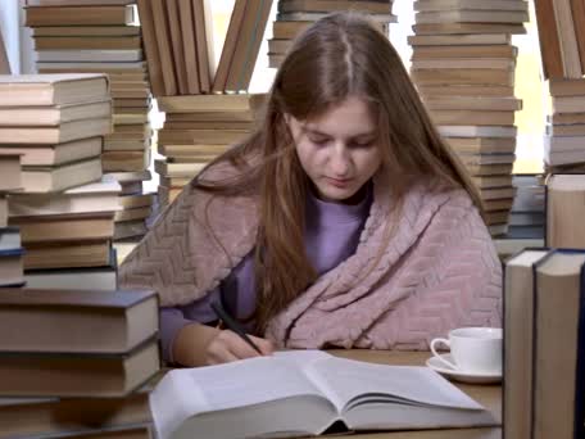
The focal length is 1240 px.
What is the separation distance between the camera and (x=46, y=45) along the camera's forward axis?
365 centimetres

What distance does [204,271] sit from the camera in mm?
2269

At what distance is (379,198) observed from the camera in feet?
7.81

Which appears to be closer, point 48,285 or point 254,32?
point 48,285

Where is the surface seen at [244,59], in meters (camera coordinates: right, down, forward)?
(-0.14, -0.47, 3.64)

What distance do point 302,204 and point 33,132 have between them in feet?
2.11

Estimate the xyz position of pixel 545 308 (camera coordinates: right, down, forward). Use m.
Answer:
(0.23, 0.08, 1.10)

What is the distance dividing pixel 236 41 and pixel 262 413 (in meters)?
2.44

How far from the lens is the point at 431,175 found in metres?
2.42

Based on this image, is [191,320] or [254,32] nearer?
[191,320]

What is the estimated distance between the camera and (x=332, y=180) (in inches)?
87.2

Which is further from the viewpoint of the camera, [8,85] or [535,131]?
[535,131]

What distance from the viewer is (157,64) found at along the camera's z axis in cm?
367

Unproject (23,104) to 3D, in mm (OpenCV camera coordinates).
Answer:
(-399, -170, 1853)

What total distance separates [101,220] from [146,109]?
193 cm

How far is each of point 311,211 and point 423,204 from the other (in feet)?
0.72

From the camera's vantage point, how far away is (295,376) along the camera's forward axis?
1.42 m

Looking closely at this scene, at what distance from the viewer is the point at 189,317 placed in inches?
90.6

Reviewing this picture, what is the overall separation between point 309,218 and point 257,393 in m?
1.09

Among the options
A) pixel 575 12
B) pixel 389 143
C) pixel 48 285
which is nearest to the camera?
pixel 48 285

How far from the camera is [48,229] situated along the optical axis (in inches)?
70.3

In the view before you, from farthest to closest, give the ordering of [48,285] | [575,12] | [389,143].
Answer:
[575,12], [389,143], [48,285]

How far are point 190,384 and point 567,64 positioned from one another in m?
2.38
